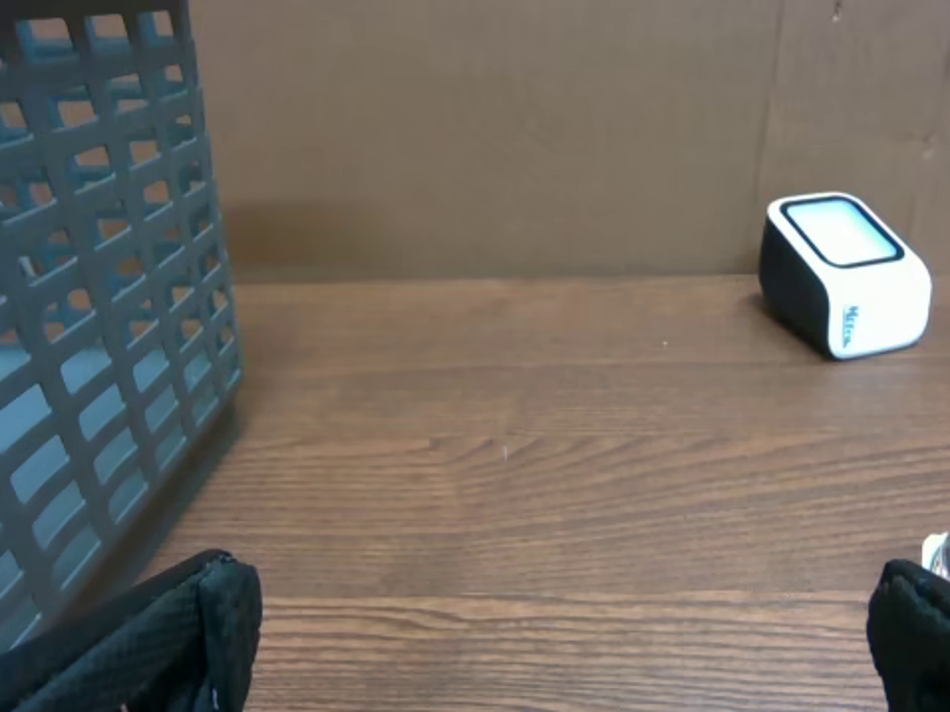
In the approach direction, what's the distance between the fingertips and the grey slatted basket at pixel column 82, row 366 (inches)? Answer in JSON.
Answer:
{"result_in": 6.3}
Should the end effector go left or right so it's aligned with the grey slatted basket? Answer in JSON.
Answer:
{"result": "left"}
